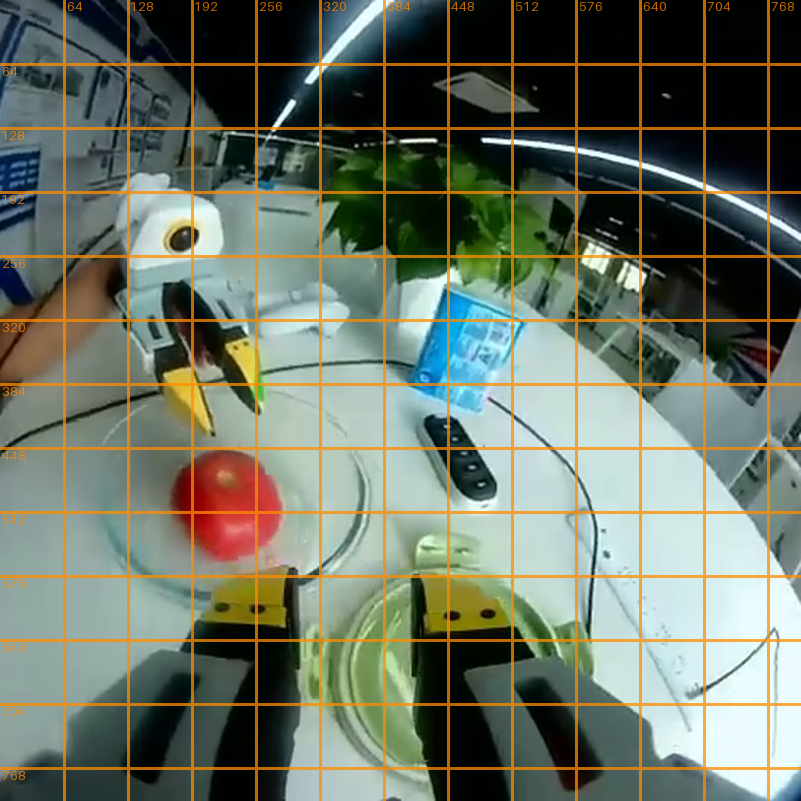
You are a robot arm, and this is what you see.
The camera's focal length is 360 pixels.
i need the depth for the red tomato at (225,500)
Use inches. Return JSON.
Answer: {"answer_in": 7.3}
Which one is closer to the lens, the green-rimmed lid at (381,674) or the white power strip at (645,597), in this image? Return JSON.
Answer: {"answer": "green-rimmed lid"}
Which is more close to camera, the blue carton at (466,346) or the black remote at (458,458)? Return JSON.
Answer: {"answer": "black remote"}
